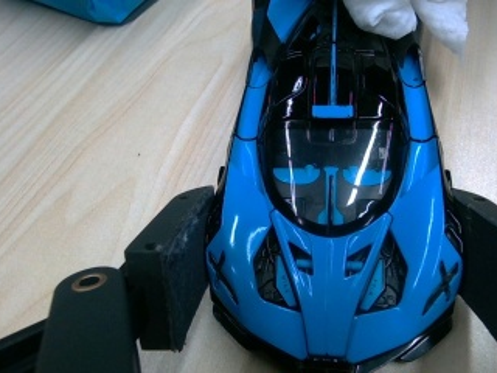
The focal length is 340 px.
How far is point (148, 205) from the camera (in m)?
0.123
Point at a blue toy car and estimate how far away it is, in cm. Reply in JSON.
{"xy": [334, 243], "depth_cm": 7.5}
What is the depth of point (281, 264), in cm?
7.5
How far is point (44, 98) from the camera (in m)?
0.158
